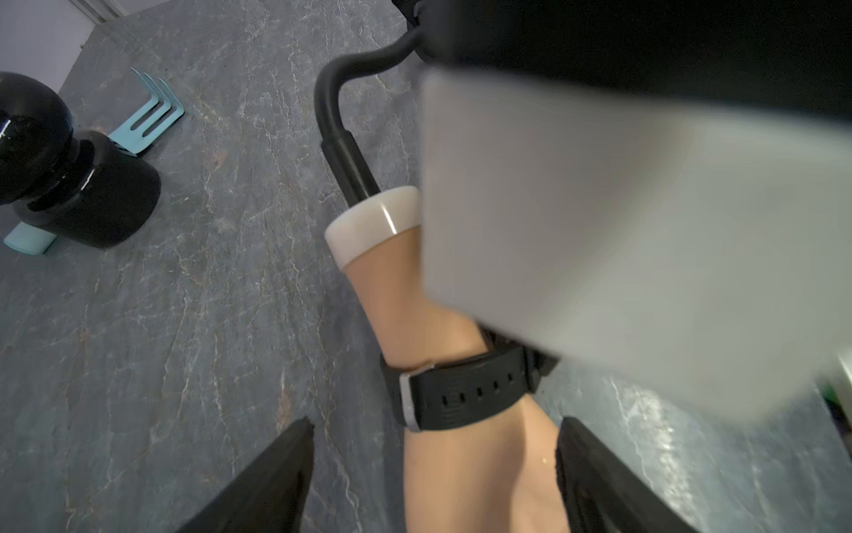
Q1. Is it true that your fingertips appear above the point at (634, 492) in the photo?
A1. Yes.

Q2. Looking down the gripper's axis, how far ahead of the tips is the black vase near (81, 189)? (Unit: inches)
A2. Looks like 7.2 inches.

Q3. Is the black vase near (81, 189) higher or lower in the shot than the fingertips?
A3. The black vase near (81, 189) is higher in the shot.

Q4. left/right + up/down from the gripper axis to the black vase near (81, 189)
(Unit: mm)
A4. It's 288 millimeters left and 27 millimeters up.

